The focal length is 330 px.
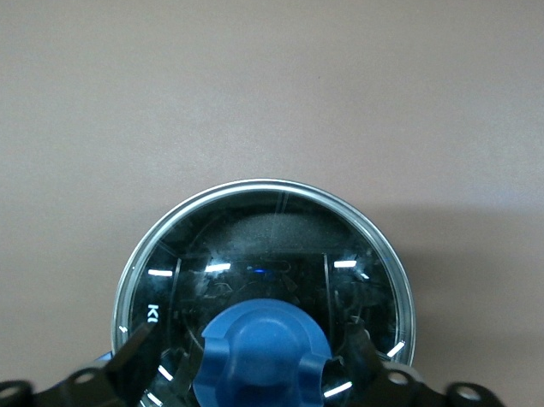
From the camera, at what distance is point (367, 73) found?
10.36 inches

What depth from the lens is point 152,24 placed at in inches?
10.39

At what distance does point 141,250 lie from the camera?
17.9 centimetres

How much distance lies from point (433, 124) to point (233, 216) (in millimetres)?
183

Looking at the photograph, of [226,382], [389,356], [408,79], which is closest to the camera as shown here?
[226,382]

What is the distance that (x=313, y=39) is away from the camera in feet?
0.86

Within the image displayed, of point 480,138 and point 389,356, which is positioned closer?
point 389,356

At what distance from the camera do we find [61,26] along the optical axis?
0.868 ft

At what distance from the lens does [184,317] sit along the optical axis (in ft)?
0.59

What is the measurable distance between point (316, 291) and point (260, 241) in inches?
1.64

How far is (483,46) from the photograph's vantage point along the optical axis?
26.2cm

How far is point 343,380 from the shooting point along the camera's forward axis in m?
0.15

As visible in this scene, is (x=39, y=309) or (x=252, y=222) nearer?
(x=252, y=222)

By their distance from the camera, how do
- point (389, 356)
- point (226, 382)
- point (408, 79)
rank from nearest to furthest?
point (226, 382) < point (389, 356) < point (408, 79)

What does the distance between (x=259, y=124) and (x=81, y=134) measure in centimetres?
14.3

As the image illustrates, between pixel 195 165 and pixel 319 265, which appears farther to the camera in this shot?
pixel 195 165

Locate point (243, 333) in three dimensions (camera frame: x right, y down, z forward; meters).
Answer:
(-0.012, 0.055, 0.139)

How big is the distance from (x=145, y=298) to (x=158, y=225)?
0.04 meters

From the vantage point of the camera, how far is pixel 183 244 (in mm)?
185

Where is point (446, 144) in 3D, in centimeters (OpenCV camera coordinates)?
(14.0, -4.7, 26.4)

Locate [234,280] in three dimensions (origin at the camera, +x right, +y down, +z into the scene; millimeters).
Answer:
(-21, 42, 181)

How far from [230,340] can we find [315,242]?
0.244 ft

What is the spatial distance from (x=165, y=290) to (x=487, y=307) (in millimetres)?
252
